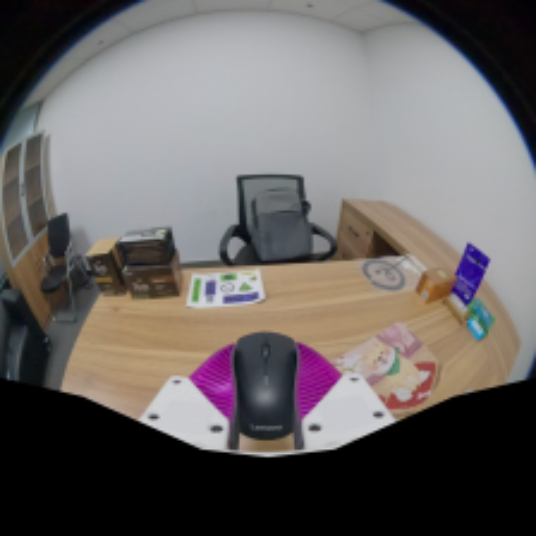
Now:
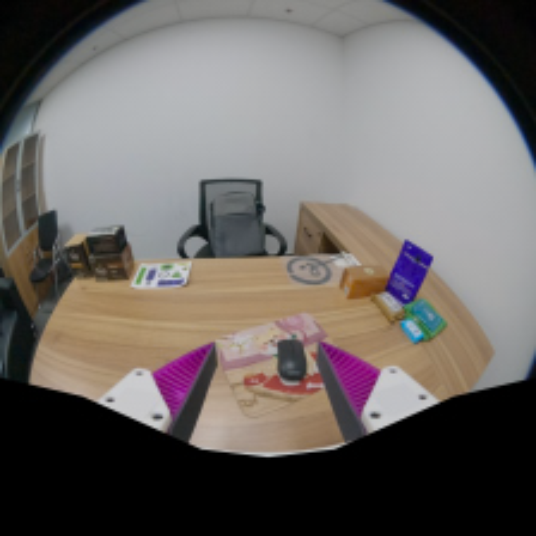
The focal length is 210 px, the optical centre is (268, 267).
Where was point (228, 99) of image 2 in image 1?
[257, 91]
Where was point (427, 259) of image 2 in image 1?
[485, 261]
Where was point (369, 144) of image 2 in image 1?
[404, 141]
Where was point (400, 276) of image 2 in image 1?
[464, 278]
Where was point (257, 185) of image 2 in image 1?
[298, 181]
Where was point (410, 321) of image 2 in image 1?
[473, 320]
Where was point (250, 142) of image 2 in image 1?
[283, 136]
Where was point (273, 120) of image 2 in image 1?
[306, 114]
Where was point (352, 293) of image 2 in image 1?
[430, 297]
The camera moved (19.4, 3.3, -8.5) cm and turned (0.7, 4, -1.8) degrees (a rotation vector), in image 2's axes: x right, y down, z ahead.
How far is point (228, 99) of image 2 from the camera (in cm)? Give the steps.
Match in image 1: (257, 91)
Lens distortion: too large to triangulate
Depth by eye ≈ 122.2 cm
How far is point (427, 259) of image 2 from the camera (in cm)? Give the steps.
Match in image 1: (485, 261)
Lens distortion: too large to triangulate
Depth by eye ≈ 51.0 cm
